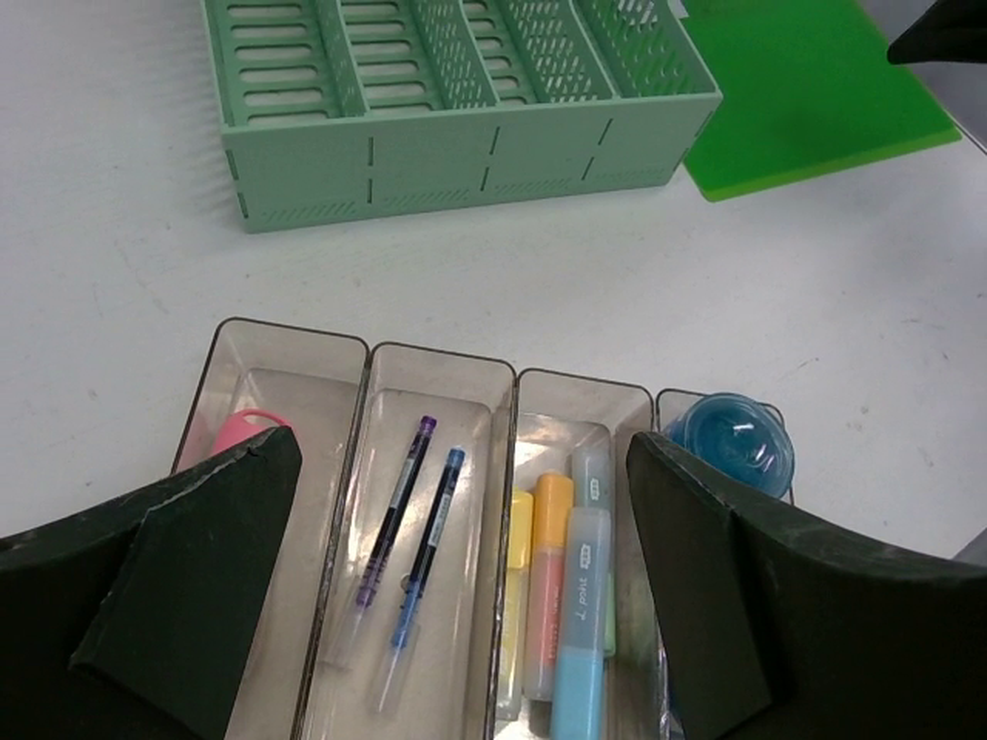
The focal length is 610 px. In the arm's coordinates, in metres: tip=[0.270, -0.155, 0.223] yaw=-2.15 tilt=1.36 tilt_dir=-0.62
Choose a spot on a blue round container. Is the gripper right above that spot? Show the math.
Blue round container: pixel (733, 441)
Spot straight below the gripper: (401, 576)
Gap right in the picture ≈ 0.162 m
Gap up in the picture ≈ 0.061 m
Picture right, in the arm's axes = (cos(yaw), sin(yaw)) = (cos(-2.15), sin(-2.15)) = (-0.547, -0.837)
Picture up, in the arm's axes = (-sin(yaw), cos(yaw)) = (0.837, -0.547)
Move = gap right × picture right + gap up × picture up = 0.162 × (-0.547, -0.837) + 0.061 × (0.837, -0.547) = (-0.038, -0.169) m
Target = tip + move = (0.270, -0.155) + (-0.038, -0.169) = (0.232, -0.324) m
Length of the move = √((-0.038)² + (-0.169)²) = 0.173 m
Lined up (within 0.02 m)? 0.173 ≥ 0.02, so no
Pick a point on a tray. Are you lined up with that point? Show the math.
Tray: pixel (370, 353)
Spot straight below the gripper: (401, 576)
Gap right in the picture ≈ -0.027 m
Gap up in the picture ≈ 0.101 m
Picture right, in the arm's axes = (cos(yaw), sin(yaw)) = (cos(-2.15), sin(-2.15)) = (-0.547, -0.837)
Picture up, in the arm's axes = (-sin(yaw), cos(yaw)) = (0.837, -0.547)
Move = gap right × picture right + gap up × picture up = -0.027 × (-0.547, -0.837) + 0.101 × (0.837, -0.547) = (0.099, -0.033) m
Target = tip + move = (0.270, -0.155) + (0.099, -0.033) = (0.369, -0.188) m
Length of the move = √(0.099² + (-0.033)²) = 0.104 m
Lined up (within 0.02 m)? 0.104 ≥ 0.02, so no
